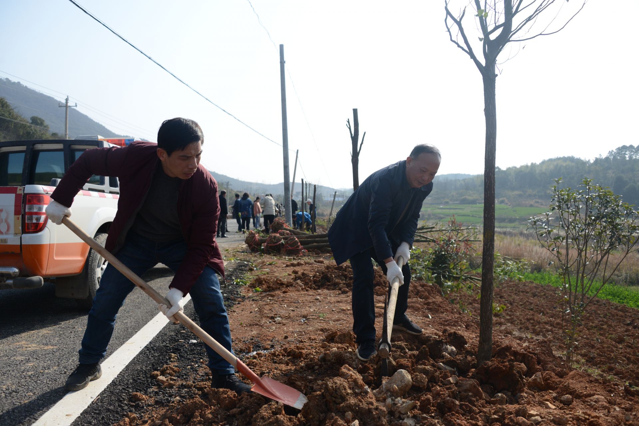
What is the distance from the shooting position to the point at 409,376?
8.30 ft

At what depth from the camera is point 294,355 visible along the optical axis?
324 centimetres

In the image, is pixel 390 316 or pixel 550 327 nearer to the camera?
pixel 390 316

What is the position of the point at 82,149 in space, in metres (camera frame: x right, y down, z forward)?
(-2.98, -0.80, 5.24)

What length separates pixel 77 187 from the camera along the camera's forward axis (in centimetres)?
277

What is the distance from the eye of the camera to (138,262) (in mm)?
2803

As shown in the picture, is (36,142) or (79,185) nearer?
(79,185)

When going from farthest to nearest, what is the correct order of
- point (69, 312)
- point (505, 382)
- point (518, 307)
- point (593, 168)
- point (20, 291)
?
point (593, 168) → point (518, 307) → point (20, 291) → point (69, 312) → point (505, 382)

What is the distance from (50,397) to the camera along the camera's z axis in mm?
2562

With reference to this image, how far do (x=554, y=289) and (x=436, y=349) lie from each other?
23.5 ft

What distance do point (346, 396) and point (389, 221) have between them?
63.3 inches

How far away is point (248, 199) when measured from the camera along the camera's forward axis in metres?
18.8

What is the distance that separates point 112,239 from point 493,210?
2.53 m

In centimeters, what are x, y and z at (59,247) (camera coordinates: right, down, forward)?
(-252, 33, 404)

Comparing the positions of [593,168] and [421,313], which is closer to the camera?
[421,313]

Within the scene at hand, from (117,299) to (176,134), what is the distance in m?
1.16

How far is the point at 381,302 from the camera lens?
16.8ft

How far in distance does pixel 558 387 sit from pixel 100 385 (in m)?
2.99

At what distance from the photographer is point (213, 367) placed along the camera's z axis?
2668 mm

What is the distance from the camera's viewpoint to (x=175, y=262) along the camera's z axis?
2844 millimetres

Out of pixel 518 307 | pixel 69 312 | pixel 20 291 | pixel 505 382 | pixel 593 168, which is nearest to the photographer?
pixel 505 382

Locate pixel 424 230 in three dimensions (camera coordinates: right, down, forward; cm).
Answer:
(276, 45, 1100)

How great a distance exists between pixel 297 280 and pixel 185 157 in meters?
4.41
